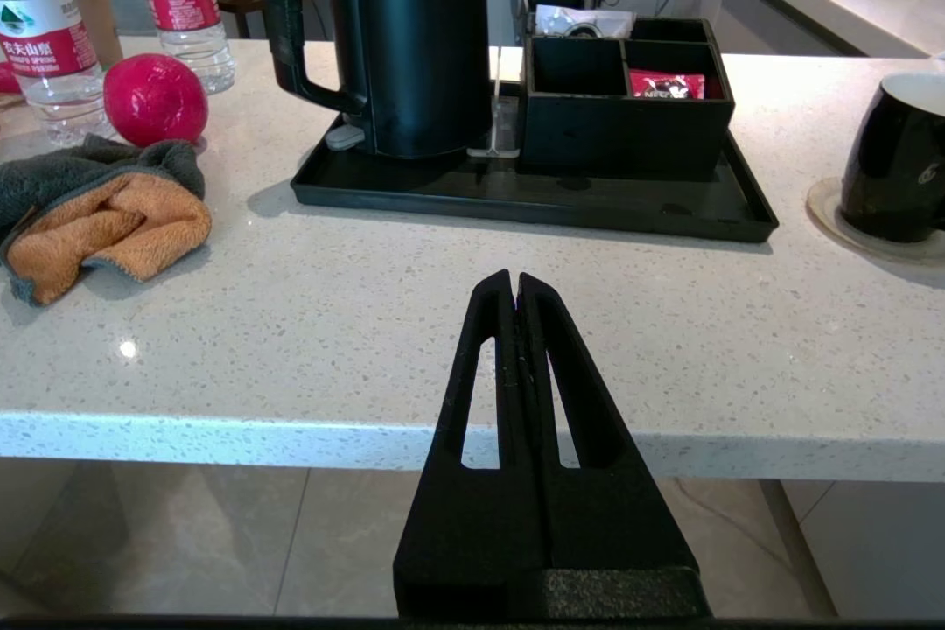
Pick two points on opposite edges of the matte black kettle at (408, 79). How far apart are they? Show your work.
True size ≈ 16.6 cm
Endpoints: (277, 79), (488, 79)
Apparent size = 488 - 277 = 211 px
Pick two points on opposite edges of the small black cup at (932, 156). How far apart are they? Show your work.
True size ≈ 11.5 cm
Endpoints: (932, 74), (932, 233)
Apparent size = 233 - 74 = 159 px
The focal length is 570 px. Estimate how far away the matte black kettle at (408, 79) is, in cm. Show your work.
Depth = focal length × true size / apparent size = 570 × 16.6 / 211 = 44.8 cm
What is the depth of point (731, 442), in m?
0.291
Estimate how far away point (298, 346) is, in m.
0.330
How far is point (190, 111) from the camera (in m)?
0.466
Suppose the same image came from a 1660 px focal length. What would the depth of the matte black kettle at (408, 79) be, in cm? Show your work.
Depth = focal length × true size / apparent size = 1660 × 16.6 / 211 = 130.6 cm
